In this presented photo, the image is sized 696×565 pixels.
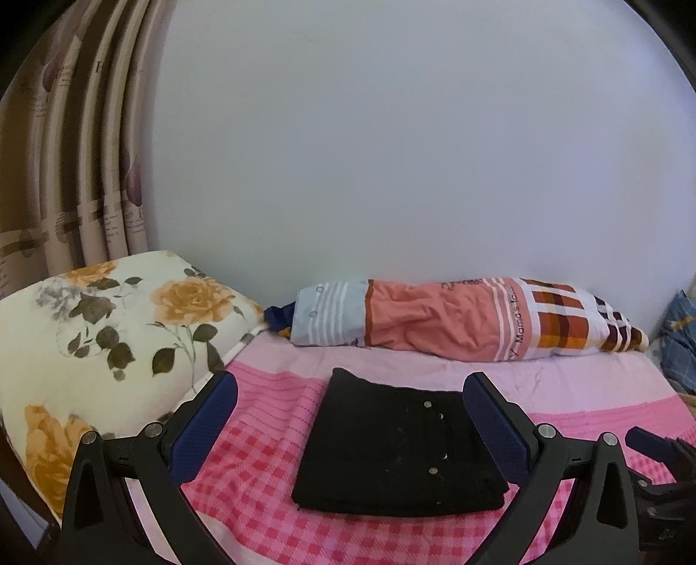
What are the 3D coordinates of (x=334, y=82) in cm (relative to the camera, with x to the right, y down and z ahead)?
(-3.3, -46.9, 46.3)

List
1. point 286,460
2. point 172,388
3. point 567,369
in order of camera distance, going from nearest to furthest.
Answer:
1. point 286,460
2. point 172,388
3. point 567,369

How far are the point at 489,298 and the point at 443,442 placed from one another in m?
0.34

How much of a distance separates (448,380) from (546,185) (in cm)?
50.7

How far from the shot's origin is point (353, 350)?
0.51 metres

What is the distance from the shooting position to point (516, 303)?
485mm

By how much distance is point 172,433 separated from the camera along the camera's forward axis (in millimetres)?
62

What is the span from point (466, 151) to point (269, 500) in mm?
696

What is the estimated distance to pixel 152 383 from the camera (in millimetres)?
294

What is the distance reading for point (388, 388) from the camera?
0.37 m

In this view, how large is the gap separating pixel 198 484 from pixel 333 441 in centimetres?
18.4

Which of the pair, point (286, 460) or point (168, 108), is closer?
point (286, 460)

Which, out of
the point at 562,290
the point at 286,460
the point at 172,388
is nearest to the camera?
the point at 286,460

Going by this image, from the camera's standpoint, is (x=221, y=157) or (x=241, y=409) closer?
(x=241, y=409)

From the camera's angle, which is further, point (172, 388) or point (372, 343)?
point (372, 343)

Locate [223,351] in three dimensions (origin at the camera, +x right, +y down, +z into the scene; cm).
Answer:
(-22.5, 10.7, 43.3)

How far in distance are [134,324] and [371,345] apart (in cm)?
44.5

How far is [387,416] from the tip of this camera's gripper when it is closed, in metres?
0.24

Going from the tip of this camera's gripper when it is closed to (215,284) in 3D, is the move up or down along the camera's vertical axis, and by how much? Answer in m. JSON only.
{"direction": "up", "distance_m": 0.051}

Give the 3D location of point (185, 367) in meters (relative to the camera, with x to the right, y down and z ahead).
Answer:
(-0.258, 0.119, 0.353)

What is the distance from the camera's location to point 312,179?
56.3 cm

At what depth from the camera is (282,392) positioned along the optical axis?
388mm

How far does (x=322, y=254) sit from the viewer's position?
628 millimetres

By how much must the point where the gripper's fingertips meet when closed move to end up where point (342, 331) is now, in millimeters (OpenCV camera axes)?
(-12, 40, 369)

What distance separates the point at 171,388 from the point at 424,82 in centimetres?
75.2

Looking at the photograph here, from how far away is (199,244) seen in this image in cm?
66.7

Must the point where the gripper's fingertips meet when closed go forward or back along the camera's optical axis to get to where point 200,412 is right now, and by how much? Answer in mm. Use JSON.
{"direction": "back", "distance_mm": 55}
